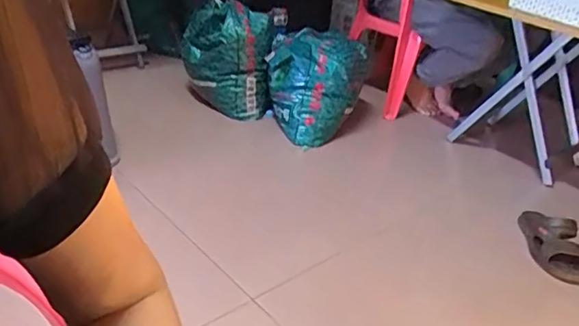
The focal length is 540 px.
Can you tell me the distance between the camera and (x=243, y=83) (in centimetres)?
167.5

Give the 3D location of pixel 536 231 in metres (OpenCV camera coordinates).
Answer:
(0.615, 0.169, 1.341)

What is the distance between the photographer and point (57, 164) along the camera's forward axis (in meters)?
0.260

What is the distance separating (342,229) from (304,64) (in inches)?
20.44

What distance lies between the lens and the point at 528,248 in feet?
4.415

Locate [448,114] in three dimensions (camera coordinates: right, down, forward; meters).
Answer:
(0.546, -0.166, 1.853)

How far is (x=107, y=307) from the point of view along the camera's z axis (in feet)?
1.079

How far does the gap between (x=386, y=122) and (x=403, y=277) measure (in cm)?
60.2

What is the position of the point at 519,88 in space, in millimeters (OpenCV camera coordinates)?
(776, -250, 1819)

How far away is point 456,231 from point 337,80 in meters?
0.547

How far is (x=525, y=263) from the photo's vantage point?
1.355 metres

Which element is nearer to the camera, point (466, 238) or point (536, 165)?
point (466, 238)

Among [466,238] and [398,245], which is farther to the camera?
[398,245]

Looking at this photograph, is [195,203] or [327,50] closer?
[327,50]

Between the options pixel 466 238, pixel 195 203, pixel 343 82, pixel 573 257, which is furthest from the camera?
pixel 195 203

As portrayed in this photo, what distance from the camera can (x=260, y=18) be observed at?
1.724 metres

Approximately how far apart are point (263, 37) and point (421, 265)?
2.772 ft

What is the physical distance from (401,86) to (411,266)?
60.5cm

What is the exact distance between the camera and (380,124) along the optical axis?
6.785 ft

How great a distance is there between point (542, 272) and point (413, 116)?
2.390 ft

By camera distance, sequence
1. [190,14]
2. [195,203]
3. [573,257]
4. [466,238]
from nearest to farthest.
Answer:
1. [573,257]
2. [466,238]
3. [190,14]
4. [195,203]

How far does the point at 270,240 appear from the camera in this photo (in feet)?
6.395

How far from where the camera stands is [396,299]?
1700 millimetres
